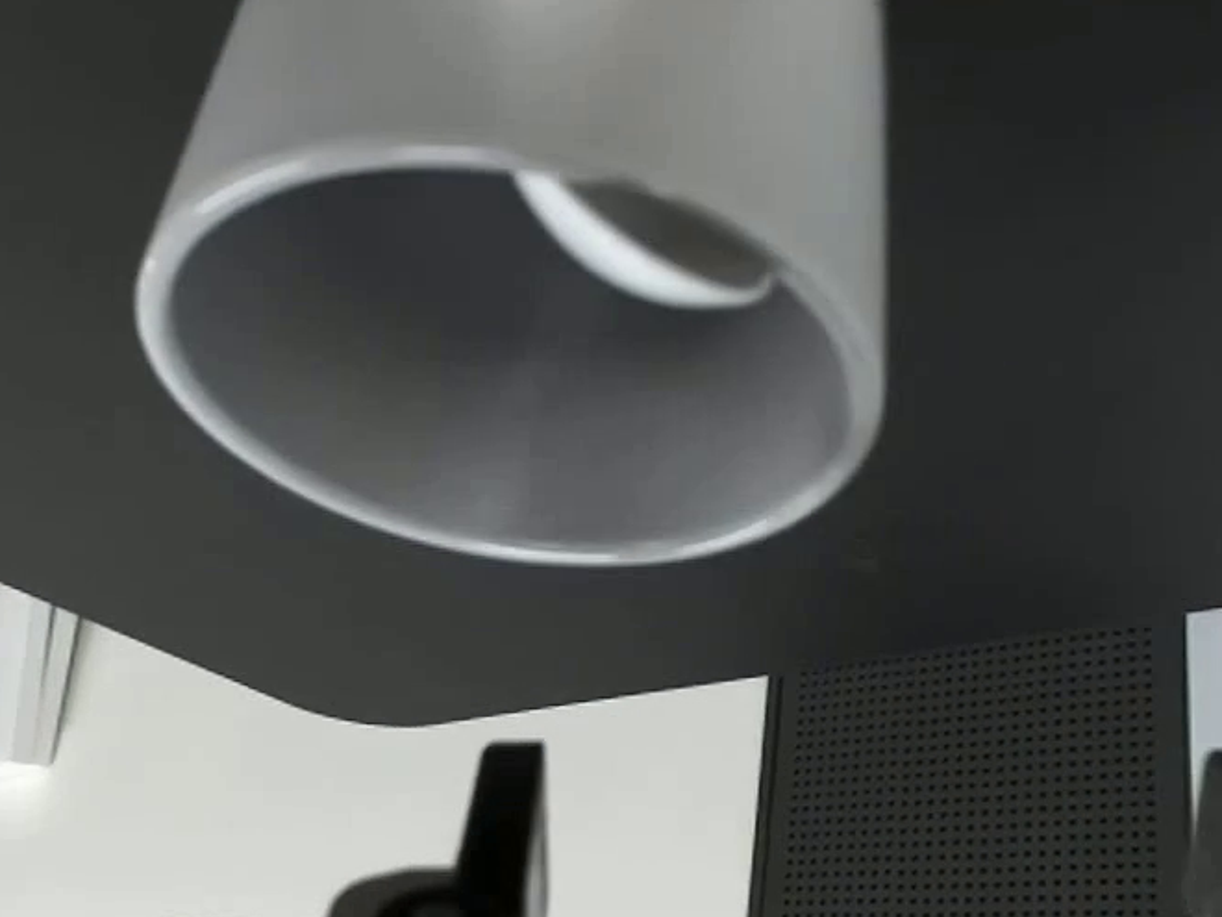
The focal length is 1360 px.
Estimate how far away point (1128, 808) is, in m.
0.90
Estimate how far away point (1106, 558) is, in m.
0.46
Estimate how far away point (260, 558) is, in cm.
52.9
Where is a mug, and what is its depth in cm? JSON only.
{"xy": [508, 297], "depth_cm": 20.2}
